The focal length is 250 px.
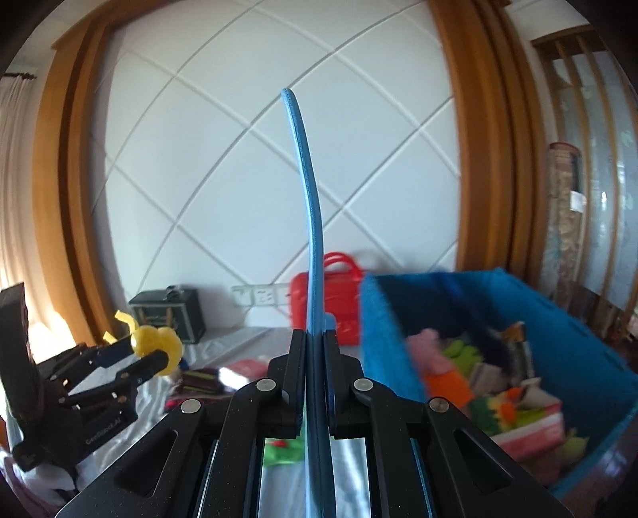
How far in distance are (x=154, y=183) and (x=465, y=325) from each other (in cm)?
102.2

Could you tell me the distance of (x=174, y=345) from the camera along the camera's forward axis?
18.6 cm

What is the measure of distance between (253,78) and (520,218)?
1.062 m

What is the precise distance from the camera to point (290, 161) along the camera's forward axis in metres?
0.720

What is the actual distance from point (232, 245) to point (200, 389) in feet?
1.541

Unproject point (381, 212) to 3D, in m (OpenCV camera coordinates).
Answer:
(0.225, -0.196, 0.785)

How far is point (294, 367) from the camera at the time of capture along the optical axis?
86mm

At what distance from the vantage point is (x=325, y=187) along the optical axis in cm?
75.3

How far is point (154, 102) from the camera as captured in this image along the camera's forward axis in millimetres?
598

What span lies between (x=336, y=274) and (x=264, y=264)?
252mm

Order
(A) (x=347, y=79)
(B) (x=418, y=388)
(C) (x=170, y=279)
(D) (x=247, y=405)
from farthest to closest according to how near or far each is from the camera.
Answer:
(C) (x=170, y=279) → (A) (x=347, y=79) → (B) (x=418, y=388) → (D) (x=247, y=405)

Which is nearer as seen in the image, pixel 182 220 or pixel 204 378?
pixel 204 378

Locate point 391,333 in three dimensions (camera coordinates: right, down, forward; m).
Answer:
(0.108, 0.086, 0.321)

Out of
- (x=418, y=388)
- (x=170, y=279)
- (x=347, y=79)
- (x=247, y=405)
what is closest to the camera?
(x=247, y=405)

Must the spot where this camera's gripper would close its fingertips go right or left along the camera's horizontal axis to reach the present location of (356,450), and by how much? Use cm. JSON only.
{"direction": "right", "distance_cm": 8.4}

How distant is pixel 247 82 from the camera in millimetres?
616

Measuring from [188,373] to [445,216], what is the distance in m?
0.970

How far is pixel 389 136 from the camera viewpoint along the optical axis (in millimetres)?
704

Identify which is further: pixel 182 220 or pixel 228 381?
pixel 182 220

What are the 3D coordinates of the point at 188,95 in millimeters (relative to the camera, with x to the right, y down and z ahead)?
(-434, -610, 610)

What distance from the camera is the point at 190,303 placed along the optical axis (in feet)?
2.514

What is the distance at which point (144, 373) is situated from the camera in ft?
0.467

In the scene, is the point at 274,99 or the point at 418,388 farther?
the point at 274,99

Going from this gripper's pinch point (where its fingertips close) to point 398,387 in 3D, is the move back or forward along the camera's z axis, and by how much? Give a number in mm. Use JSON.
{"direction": "forward", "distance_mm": 115}

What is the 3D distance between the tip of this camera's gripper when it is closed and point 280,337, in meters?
0.732

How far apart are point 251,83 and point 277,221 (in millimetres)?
497

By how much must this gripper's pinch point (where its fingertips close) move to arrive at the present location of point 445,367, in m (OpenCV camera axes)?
(0.216, 0.123, 0.214)
